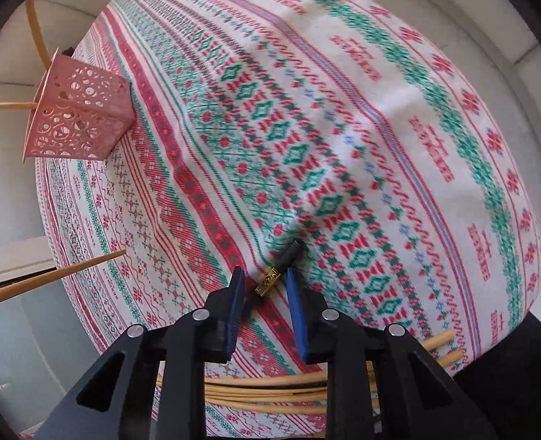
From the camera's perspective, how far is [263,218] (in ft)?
0.386

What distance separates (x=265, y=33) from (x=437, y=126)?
0.379 ft

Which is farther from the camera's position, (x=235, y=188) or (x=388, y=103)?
(x=235, y=188)

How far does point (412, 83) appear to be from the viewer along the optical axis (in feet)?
0.264

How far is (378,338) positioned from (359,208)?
0.060m

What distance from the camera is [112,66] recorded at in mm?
157

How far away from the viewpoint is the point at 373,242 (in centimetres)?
10.0

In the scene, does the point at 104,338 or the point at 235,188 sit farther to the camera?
the point at 104,338

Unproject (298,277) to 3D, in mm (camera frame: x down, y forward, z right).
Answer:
(30, 110, 15)

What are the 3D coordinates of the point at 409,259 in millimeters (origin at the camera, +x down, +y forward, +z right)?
(20, 94, 71)

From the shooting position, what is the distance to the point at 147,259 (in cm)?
15.4

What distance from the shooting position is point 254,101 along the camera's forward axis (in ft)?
0.363

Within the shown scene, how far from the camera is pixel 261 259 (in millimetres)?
120

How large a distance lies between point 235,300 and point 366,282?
6.7cm

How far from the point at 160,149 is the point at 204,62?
0.071m

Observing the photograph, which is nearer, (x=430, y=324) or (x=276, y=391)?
(x=430, y=324)

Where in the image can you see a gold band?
(269, 278)

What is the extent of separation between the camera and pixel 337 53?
0.299ft
